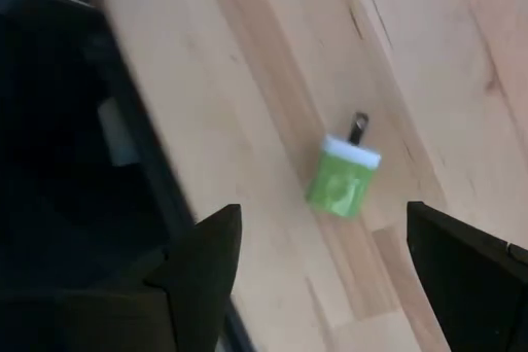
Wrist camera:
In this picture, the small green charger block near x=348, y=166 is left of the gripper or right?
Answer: Right, no doubt.
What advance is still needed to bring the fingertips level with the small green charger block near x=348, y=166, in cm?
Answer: Approximately 5.2 centimeters.
